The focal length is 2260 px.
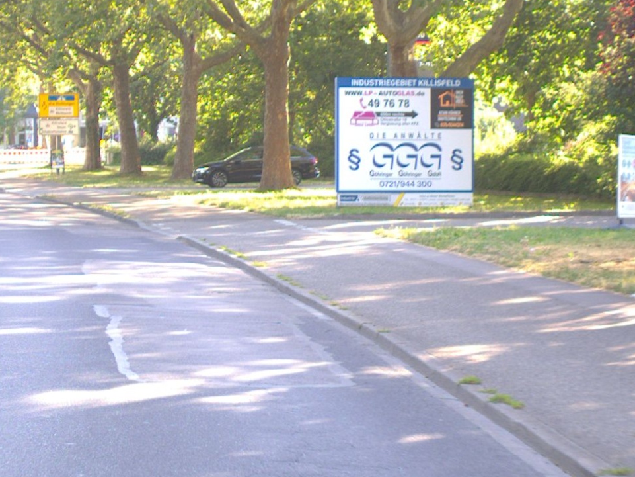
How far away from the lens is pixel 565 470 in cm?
1136

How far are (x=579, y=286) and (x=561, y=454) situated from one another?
13.3 metres

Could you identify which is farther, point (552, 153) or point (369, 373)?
point (552, 153)

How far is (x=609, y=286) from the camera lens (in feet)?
79.1

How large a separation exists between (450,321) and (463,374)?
4.68 metres

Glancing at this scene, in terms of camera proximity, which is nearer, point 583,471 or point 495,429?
point 583,471

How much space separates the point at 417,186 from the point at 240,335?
1229 inches

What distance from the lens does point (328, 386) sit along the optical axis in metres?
14.9

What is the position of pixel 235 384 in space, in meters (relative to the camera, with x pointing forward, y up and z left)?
(14.84, -0.95, 0.54)

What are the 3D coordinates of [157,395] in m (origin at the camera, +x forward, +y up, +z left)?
(13.96, -0.96, 0.98)

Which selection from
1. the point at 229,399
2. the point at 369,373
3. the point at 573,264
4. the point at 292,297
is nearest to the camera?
the point at 229,399

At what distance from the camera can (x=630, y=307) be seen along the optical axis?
21.3 meters

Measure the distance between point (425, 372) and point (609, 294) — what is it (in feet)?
24.3

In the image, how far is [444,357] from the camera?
54.6 feet

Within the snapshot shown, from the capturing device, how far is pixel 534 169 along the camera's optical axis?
67.7 metres

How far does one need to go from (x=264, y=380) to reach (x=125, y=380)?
3.06 feet

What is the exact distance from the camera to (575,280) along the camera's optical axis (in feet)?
83.8

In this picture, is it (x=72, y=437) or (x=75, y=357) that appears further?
(x=75, y=357)

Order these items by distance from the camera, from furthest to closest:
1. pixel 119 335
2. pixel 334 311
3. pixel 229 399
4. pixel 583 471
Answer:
1. pixel 334 311
2. pixel 119 335
3. pixel 229 399
4. pixel 583 471

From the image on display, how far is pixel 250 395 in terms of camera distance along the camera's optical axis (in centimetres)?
1430

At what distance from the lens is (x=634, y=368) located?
51.8 feet

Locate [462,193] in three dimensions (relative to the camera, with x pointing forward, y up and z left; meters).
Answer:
(50.04, 0.98, -3.19)

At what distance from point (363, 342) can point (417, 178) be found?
3131 cm
